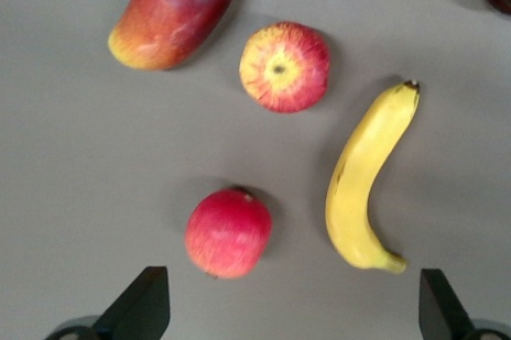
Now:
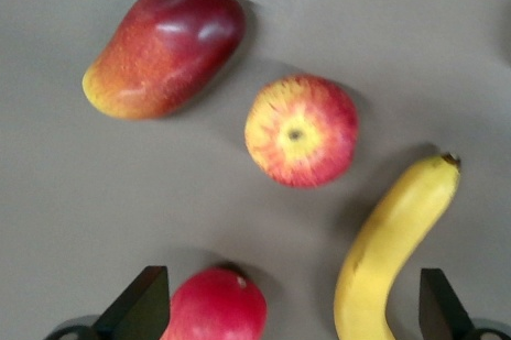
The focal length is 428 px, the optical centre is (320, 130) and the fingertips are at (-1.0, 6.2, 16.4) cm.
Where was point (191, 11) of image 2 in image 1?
out of view
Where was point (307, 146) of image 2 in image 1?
[288, 77]
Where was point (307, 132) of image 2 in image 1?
[288, 66]
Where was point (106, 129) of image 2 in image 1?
[129, 79]
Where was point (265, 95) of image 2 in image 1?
[253, 39]
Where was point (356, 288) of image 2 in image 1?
[340, 196]
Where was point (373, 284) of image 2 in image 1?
[355, 191]
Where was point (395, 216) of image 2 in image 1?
[369, 134]
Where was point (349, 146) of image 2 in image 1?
[322, 76]
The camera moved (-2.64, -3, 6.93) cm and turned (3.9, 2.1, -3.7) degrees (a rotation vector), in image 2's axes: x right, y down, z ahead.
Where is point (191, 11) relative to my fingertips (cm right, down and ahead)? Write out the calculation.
Same point in image 1: out of view, so can't triangulate
Estimated depth ≈ 26.0 cm
Right of the camera = (x - centre x) · depth / focal length = (191 - 320) · 26.0 / 428 = -7.8 cm
Down from the camera = (y - centre y) · depth / focal length = (11 - 130) · 26.0 / 428 = -7.2 cm
From the fingertips = (right, down, depth) - fingertips = (-7.8, -7.2, 26.0) - (-1.0, 6.2, 16.4) = (-6.8, -13.4, 9.6) cm
Between the fingers? no
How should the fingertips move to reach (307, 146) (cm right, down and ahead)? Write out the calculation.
Same point in image 1: (288, 77)
Lens distortion: small
Without the rotation = (288, 77) rotated by (-3.9, -2.1, 3.7) degrees = (275, 104)
Disparity in y = 104 - 146 = -42 px
Pixels from centre = 104 - 130 = -26 px
Depth = (focal length · move down - pixels from centre · move ahead) / disparity = (428 · (-3) - (-26) · 6.93) / (-42) = (-1284 - (-180.18)) / (-42) = -1103.82 / (-42) = 26.3 cm
Right of the camera = (x - centre x) · depth / focal length = (307 - 320) · 26.3 / 428 = -0.8 cm
Down from the camera = (y - centre y) · depth / focal length = (146 - 130) · 26.3 / 428 = 1.0 cm
From the fingertips = (right, down, depth) - fingertips = (-0.8, 1.0, 26.3) - (-1.0, 6.2, 16.4) = (0.2, -5.2, 9.9) cm
Between the fingers? no
